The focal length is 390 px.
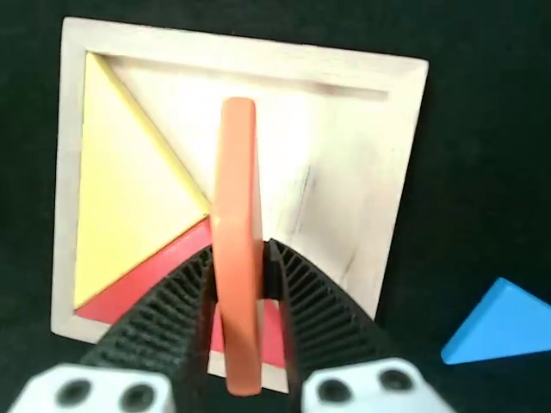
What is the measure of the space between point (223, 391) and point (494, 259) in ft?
0.37

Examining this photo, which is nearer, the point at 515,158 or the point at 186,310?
the point at 186,310

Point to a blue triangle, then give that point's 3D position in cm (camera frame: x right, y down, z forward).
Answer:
(504,323), at (7.8, 4.1, 13.2)

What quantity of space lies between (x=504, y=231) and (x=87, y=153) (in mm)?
149

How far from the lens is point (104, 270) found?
15.5 cm

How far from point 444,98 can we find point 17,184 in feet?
0.54

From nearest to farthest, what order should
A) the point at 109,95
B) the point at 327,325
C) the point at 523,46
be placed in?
the point at 327,325 < the point at 523,46 < the point at 109,95

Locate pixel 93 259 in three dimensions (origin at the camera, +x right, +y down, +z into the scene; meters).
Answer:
(-0.070, 0.023, 0.155)

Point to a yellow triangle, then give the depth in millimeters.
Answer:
(130, 207), 148 millimeters

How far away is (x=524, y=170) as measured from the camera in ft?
0.41

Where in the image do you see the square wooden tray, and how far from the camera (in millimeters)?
(242,51), 133 millimeters

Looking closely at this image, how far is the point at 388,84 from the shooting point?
12.6 cm

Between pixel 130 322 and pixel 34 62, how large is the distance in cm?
11.3

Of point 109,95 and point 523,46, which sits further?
point 109,95

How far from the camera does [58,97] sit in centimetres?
14.9

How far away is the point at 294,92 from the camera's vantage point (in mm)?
133

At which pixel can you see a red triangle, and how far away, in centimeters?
(139, 281), 15.4 centimeters

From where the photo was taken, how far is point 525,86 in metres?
0.12

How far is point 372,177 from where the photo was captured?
0.434ft

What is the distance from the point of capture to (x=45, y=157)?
0.15 metres

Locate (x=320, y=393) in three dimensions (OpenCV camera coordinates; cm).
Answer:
(0.9, 3.7, 7.4)
